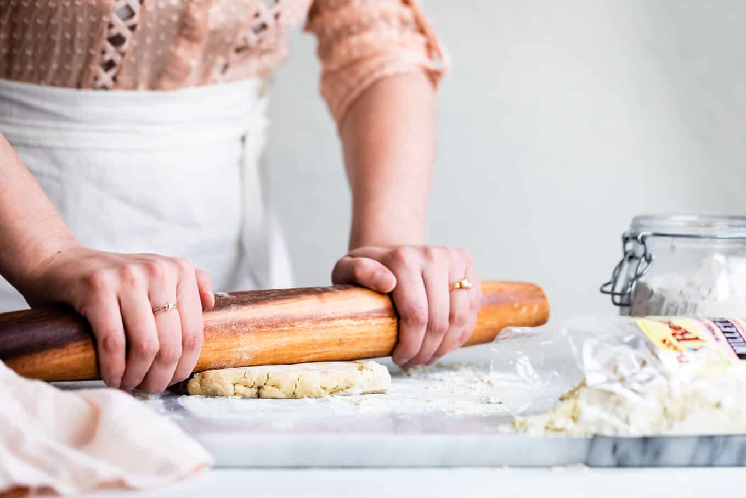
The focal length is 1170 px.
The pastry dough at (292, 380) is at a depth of 0.949 metres.
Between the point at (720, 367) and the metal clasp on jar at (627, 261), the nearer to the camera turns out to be the point at (720, 367).
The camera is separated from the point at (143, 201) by 1.235 metres.
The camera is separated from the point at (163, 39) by 1.181 metres.
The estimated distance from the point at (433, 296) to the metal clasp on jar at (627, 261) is 0.197 metres.
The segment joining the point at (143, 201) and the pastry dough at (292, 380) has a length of 0.372 metres.
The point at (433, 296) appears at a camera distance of 1.054 metres.
